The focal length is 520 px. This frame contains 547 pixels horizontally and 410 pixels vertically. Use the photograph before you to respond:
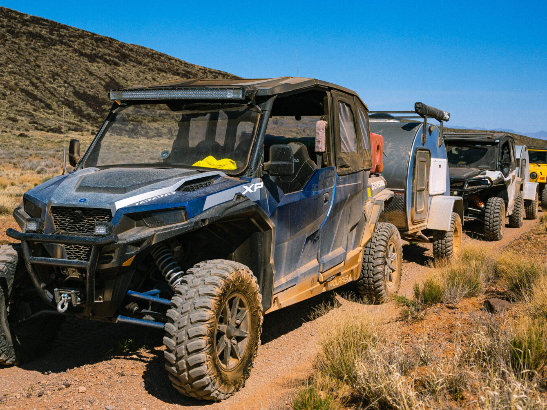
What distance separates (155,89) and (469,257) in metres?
6.41

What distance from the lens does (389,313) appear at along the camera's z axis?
628 cm

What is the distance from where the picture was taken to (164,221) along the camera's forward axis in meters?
3.74

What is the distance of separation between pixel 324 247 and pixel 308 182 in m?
0.83

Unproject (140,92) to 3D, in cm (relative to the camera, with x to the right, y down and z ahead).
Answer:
(-128, -109, 502)

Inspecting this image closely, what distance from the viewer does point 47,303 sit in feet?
12.9

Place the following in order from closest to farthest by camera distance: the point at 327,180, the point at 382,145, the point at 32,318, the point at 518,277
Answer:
the point at 32,318 → the point at 327,180 → the point at 518,277 → the point at 382,145

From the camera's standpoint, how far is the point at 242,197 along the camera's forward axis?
13.5 ft

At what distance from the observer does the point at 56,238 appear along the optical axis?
366 cm

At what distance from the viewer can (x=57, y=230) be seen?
384 cm

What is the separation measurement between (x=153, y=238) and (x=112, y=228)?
0.28m

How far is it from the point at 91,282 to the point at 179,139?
1.73 metres

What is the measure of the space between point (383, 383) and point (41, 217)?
2.74m

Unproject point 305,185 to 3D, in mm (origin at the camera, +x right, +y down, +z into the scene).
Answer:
(306, -190, 4996)

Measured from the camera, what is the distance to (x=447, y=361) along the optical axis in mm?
3693

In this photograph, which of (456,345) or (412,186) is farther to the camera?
(412,186)

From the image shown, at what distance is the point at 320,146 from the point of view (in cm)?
496

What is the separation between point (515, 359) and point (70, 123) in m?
46.0

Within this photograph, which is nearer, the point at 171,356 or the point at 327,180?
the point at 171,356

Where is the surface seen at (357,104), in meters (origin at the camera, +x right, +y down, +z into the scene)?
(1.06, -1.26, 6.51)

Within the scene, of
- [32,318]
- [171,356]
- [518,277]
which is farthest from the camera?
[518,277]

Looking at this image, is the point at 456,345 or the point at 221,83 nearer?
the point at 456,345

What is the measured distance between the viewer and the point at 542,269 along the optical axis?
649 cm
